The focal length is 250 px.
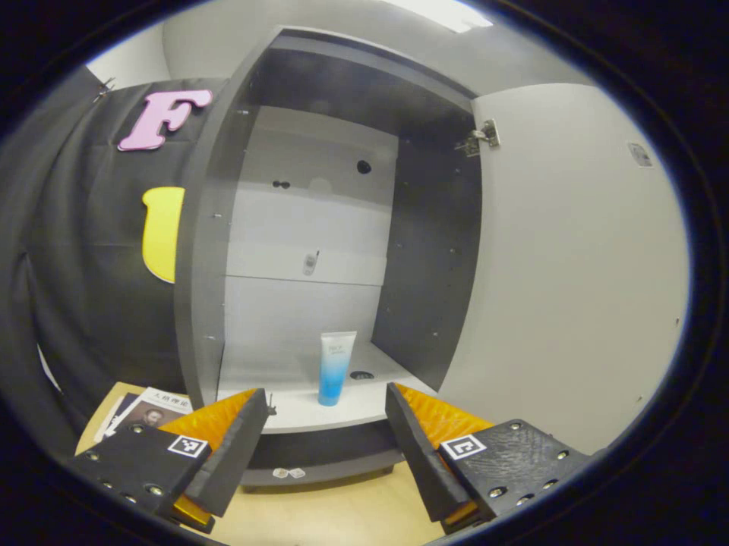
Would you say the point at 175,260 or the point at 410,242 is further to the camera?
the point at 410,242

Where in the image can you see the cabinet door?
[571,288]

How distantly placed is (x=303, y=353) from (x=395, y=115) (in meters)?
0.648

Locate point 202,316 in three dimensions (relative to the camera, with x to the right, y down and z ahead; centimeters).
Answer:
(-17.0, 5.3, 21.2)

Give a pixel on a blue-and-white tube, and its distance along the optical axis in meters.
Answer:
(334,368), 0.317 meters

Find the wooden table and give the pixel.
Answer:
(328,515)

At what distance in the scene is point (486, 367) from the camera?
0.305 meters

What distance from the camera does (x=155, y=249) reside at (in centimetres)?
50.2

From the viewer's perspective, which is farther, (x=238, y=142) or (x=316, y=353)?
(x=316, y=353)

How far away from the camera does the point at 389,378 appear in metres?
0.446

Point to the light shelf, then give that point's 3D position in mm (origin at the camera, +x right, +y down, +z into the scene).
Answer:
(305,413), at (-78, 238, 295)

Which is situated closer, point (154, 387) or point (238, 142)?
point (238, 142)

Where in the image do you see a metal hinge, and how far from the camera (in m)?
(478, 138), 0.324 m

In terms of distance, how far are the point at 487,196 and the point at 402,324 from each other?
1.141 ft

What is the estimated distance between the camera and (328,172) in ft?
1.721

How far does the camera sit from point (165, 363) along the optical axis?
0.525m

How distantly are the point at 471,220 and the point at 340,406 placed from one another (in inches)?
15.88

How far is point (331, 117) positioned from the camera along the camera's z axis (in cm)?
50.0

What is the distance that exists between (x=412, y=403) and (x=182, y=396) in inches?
29.33

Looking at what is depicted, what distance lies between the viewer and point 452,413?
0.103 meters

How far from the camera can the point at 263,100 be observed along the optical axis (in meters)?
0.392

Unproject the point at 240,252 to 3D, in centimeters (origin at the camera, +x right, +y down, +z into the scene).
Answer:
(-25.6, -4.9, 45.5)
